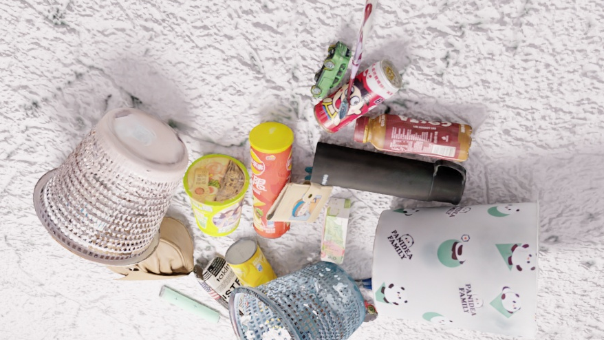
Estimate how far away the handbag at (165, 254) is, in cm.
124.7
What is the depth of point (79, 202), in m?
1.133
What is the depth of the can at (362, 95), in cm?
93.4
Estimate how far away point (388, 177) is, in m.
0.981
